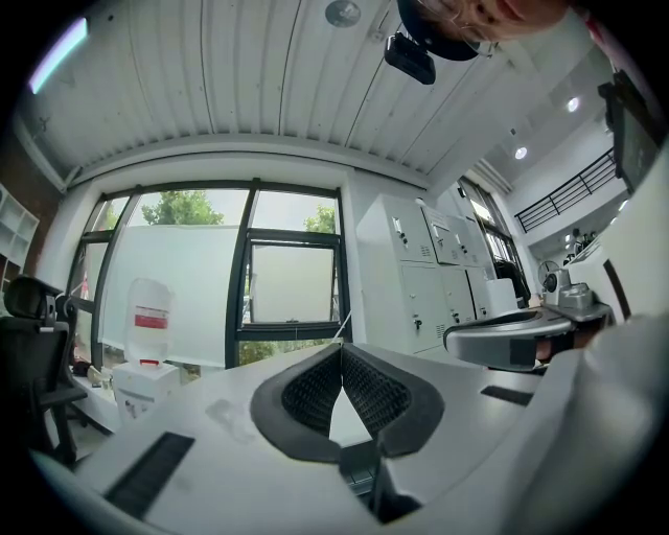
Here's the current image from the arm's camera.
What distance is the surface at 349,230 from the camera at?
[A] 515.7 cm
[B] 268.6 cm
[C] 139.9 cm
[C]
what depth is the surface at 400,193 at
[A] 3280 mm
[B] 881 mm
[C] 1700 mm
[C]
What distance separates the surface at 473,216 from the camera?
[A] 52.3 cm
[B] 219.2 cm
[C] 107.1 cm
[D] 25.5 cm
[B]
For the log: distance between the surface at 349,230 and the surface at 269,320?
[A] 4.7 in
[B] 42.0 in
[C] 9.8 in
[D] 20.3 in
[B]
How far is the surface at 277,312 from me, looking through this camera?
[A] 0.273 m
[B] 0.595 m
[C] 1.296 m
[C]
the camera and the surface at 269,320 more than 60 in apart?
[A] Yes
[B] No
[B]
